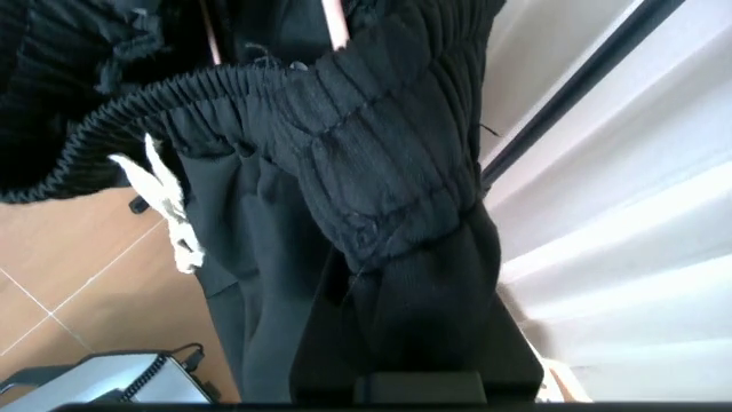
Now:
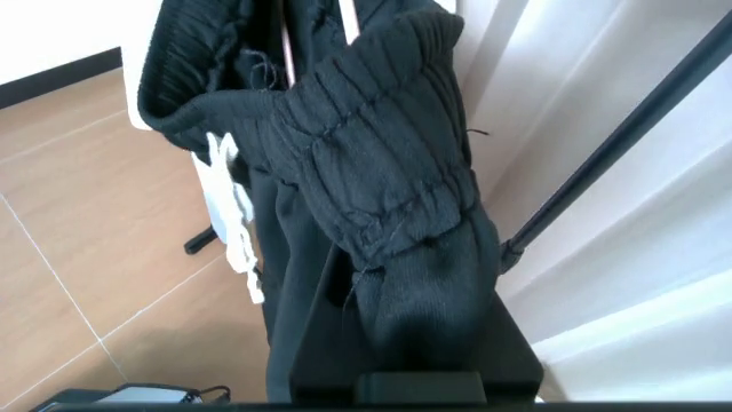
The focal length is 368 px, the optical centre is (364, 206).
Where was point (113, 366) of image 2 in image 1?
[72, 337]
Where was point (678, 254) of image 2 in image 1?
[629, 175]
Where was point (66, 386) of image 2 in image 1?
[22, 365]
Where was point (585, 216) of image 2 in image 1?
[543, 144]
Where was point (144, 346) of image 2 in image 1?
[103, 313]
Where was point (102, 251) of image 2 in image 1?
[33, 219]
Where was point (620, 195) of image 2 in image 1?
[578, 120]
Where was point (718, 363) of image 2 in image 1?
[654, 269]
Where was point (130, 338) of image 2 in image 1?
[86, 307]
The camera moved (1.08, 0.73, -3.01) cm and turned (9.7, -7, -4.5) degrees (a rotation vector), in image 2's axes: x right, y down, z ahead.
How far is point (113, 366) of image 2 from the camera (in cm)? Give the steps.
In image 1: (72, 337)
Lens distortion: too large to triangulate
Depth ≈ 100.3 cm
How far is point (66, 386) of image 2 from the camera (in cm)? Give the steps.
In image 1: (22, 365)
Lens distortion: too large to triangulate
Depth ≈ 95.4 cm
